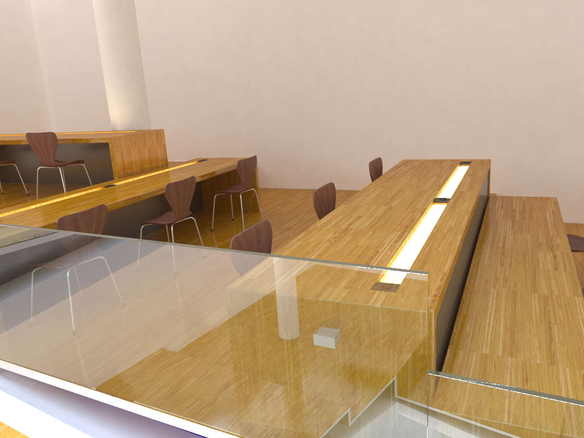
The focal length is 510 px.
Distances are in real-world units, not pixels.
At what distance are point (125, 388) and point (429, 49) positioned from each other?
4901 millimetres

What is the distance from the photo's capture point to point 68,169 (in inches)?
233

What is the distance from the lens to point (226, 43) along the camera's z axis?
6.66 m

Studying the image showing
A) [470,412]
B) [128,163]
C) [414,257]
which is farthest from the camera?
[128,163]

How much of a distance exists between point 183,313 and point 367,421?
791mm

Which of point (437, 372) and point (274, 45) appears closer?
point (437, 372)

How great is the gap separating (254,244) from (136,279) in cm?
58

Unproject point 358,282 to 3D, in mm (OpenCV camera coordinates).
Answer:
(205, 196, 1562)

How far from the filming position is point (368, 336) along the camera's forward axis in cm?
159

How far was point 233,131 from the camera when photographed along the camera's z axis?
6.96 meters

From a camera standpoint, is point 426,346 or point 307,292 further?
point 307,292

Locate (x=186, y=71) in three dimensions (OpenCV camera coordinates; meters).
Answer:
(-1.46, -2.05, 7.01)

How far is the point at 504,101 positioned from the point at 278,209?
2.74 metres

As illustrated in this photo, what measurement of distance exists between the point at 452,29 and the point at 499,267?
3.68m

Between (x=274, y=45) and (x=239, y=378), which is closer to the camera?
(x=239, y=378)

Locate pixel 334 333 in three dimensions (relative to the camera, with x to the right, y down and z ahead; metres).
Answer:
(0.14, 0.38, 1.65)

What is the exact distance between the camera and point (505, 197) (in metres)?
4.32

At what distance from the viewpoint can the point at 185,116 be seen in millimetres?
7211

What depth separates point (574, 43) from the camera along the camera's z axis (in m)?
5.12

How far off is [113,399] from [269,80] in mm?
5011

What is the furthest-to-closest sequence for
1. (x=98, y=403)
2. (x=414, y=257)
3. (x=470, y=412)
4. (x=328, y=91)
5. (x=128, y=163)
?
(x=328, y=91) → (x=128, y=163) → (x=98, y=403) → (x=414, y=257) → (x=470, y=412)

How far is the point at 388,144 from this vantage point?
20.1 ft

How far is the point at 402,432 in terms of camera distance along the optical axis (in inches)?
63.9
